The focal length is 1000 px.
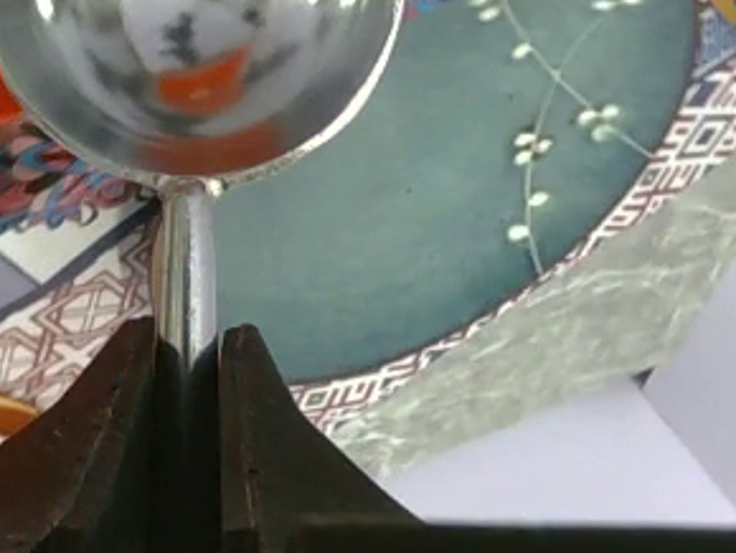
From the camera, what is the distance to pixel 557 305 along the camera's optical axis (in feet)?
1.79

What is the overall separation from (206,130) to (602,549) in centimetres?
9.8

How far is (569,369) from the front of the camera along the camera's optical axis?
628 millimetres

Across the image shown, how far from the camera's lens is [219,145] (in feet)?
0.41

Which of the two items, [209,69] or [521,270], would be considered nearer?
[209,69]

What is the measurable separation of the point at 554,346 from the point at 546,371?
0.03 m

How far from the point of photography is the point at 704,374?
2.246 feet

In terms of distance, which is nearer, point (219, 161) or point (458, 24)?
point (219, 161)

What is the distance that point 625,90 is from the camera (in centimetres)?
38.1

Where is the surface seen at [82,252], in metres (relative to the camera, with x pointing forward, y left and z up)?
(0.322, 0.095, 0.008)

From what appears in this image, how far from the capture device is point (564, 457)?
2.264 ft

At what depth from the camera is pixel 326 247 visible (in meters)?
0.37

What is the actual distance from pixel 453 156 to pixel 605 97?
0.06 metres

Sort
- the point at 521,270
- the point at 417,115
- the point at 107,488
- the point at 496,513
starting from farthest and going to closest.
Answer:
1. the point at 496,513
2. the point at 521,270
3. the point at 417,115
4. the point at 107,488

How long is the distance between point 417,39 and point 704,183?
25.7 cm

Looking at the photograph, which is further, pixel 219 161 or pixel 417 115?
pixel 417 115

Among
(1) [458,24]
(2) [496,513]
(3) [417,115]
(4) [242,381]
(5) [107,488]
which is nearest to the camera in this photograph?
(5) [107,488]

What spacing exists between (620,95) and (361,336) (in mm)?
137

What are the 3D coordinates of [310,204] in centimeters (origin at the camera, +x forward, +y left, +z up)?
(35.0, 2.1, 2.5)

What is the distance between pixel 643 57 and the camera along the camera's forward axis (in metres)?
0.36

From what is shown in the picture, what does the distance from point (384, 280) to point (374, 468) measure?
220 millimetres

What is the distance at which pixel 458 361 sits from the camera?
0.54m

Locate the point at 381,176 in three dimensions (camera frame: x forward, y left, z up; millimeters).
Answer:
(359, -4, 36)
